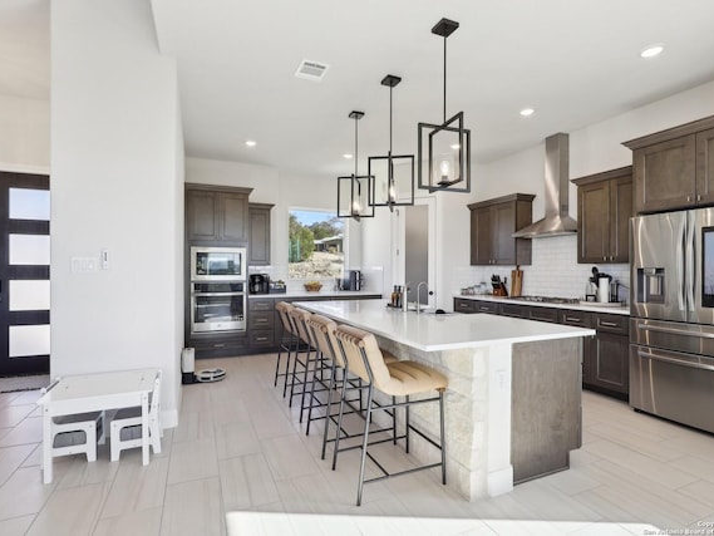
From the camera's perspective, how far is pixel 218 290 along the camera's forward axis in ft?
18.3

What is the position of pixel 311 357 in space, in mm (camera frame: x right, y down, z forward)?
(-672, 1314, 5666)

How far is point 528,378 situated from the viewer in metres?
2.40

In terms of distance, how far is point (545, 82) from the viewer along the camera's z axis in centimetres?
357

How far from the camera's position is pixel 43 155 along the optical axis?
176 inches

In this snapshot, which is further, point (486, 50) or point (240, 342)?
point (240, 342)

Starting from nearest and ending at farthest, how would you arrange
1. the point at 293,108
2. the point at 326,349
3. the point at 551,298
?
the point at 326,349 < the point at 293,108 < the point at 551,298

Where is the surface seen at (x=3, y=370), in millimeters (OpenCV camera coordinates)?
(-4105, 1194, 4377)

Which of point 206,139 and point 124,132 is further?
point 206,139

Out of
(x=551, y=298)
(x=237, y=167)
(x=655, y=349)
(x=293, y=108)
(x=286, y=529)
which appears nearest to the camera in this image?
(x=286, y=529)

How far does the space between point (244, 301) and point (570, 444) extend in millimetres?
4450

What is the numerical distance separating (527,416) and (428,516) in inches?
33.6

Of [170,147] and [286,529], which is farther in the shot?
[170,147]

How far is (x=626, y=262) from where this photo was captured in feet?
13.6

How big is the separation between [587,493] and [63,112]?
4354mm

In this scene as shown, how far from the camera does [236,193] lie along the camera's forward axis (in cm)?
568

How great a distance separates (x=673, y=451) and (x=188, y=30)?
461 cm

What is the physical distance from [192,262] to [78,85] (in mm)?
2826

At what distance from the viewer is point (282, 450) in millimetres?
2777

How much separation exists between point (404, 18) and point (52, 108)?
2638 mm

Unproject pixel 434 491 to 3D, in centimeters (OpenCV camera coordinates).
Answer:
(46, 132, 229)

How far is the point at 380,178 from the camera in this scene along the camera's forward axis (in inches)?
274

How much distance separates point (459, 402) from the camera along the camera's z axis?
90.8 inches
